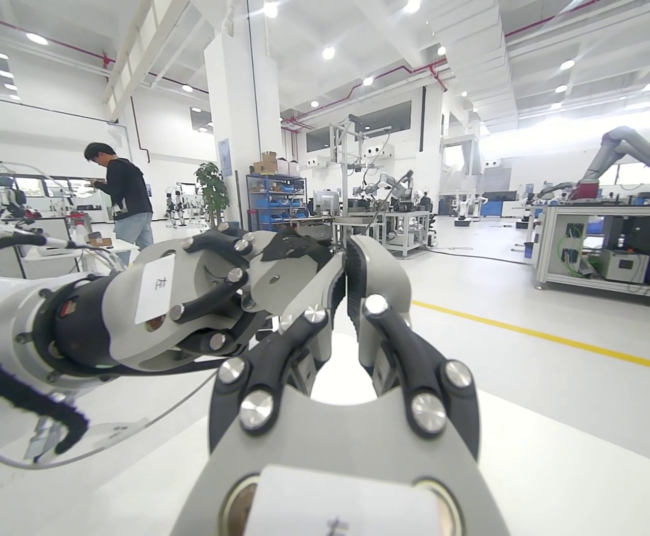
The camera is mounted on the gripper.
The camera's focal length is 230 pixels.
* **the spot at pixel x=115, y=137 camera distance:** 5.336m
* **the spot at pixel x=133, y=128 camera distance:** 5.468m
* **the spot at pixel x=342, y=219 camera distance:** 4.145m
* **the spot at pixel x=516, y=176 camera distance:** 5.851m
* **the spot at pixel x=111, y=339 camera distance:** 0.123m
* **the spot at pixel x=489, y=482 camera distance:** 0.271m
